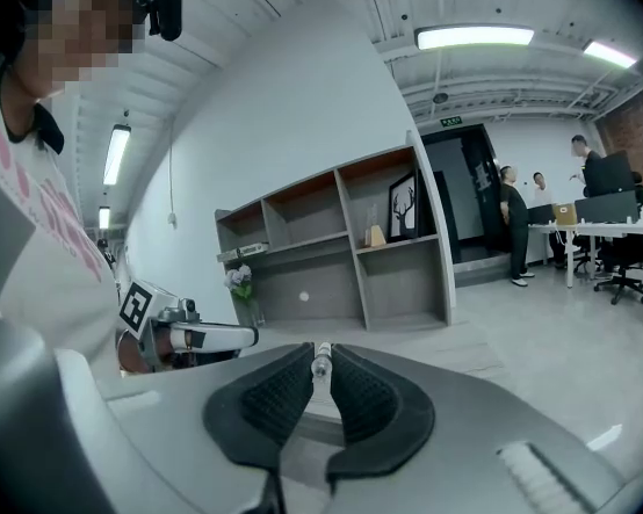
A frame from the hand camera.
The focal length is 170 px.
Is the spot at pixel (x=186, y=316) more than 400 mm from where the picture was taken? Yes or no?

no

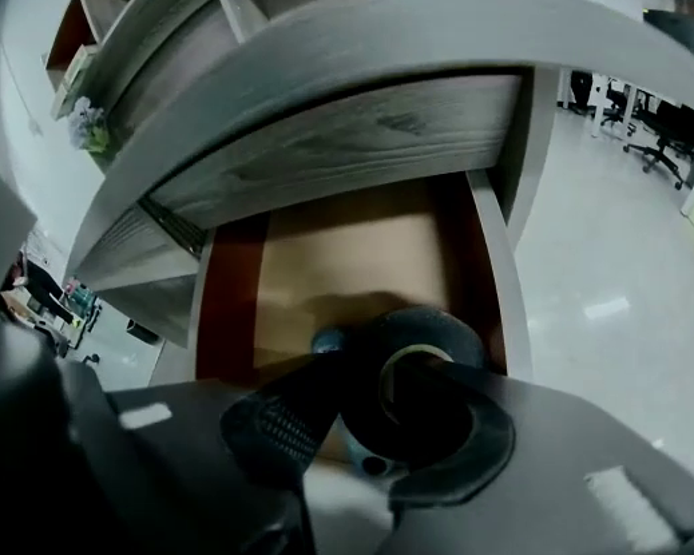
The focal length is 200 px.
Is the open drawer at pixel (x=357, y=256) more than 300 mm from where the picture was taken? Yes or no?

no

